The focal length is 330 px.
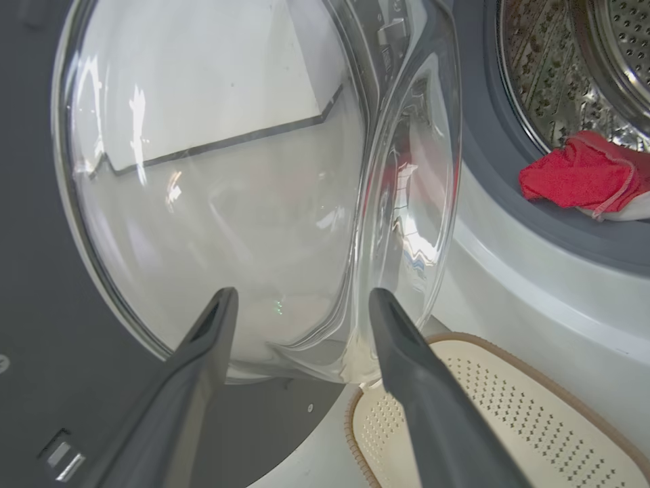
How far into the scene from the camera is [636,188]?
30.4 cm

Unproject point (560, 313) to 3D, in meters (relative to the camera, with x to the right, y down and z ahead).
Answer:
(0.249, 0.074, 0.374)

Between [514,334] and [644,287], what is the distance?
7.14 inches

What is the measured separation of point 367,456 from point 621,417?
0.868 ft

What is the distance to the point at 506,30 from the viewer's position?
33.7 cm

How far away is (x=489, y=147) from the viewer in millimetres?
361

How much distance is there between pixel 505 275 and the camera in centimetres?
41.6

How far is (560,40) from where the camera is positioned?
0.447 metres

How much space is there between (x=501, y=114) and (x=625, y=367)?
272 millimetres

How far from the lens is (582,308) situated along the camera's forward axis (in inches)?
13.70

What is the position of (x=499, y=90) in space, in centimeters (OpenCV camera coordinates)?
(18.1, -16.1, 36.1)

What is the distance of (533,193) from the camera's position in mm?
344

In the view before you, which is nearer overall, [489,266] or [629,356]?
[629,356]

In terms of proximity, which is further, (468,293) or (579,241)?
(468,293)

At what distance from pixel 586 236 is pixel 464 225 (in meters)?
0.133

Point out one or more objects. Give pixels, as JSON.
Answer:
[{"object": "glass bowl", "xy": [219, 176]}]

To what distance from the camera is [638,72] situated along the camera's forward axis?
18.96 inches
